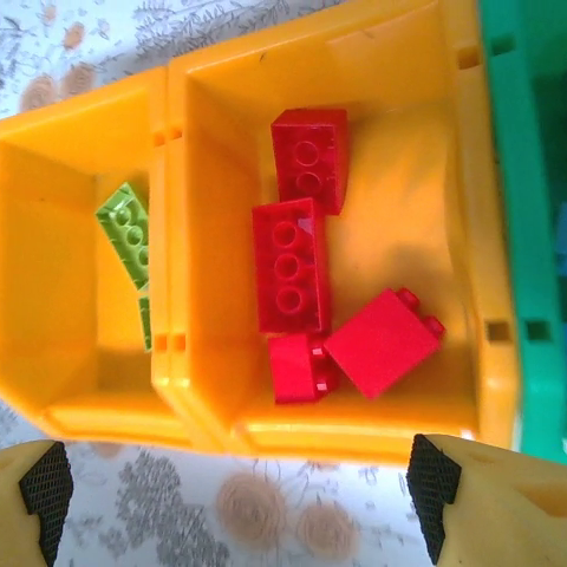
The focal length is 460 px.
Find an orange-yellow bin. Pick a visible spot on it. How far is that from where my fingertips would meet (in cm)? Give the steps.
Where the fingertips would meet: at (239, 458), depth ~ 9.3 cm
Orange-yellow bin: at (325, 53), depth ~ 18.3 cm
Forward = object depth - fingertip depth = 18.3 - 9.3 = 9.0 cm
Right of the fingertips ~ 3.5 cm
Down from the fingertips ~ -12.7 cm
Distance = sqrt(forward**2 + right**2 + down**2) = sqrt(9.0**2 + 3.5**2 + (-12.7)**2) = 16.0 cm
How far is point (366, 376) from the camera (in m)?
0.192
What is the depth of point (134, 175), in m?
0.299
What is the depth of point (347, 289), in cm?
23.4
